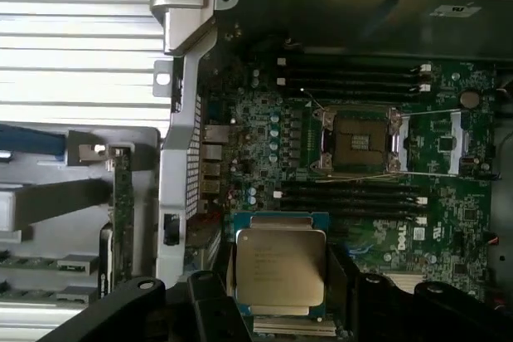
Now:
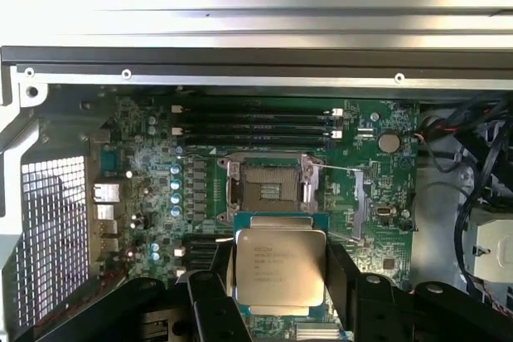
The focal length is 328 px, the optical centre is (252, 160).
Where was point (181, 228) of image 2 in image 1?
[275, 175]
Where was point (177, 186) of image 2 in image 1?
[276, 134]
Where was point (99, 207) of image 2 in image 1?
[208, 147]
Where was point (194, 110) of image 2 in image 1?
[295, 65]
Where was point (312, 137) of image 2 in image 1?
[399, 93]
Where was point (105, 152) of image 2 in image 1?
[211, 101]
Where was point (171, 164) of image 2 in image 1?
[269, 115]
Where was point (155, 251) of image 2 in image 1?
[252, 195]
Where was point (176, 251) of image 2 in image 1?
[276, 193]
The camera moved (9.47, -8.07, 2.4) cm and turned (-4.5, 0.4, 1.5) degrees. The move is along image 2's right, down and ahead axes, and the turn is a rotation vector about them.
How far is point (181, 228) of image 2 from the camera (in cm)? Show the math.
In image 1: (275, 175)
Lens distortion: small
Corrected for the turn = (275, 175) rotated by (4.5, -0.4, -1.5) degrees = (273, 149)
Disparity in x = 273 − 181 = 92 px
Pixels from centre = 273 − 252 = 21 px
Depth = (focal length × move right − pixels from centre × move ahead) ÷ disparity = (328 × 9.47 − 21 × 2.4) ÷ 92 = (3106.16 − 50.4) ÷ 92 = 3055.76 ÷ 92 = 33.2 cm
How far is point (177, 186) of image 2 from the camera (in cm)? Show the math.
In image 1: (276, 134)
Lens distortion: small
Corrected for the turn = (276, 134) rotated by (4.5, -0.4, -1.5) degrees = (273, 107)
Disparity in x = 273 − 177 = 96 px
Pixels from centre = 273 − 252 = 21 px
Depth = (focal length × move right − pixels from centre × move ahead) ÷ disparity = (328 × 9.47 − 21 × 2.4) ÷ 96 = (3106.16 − 50.4) ÷ 96 = 3055.76 ÷ 96 = 31.8 cm
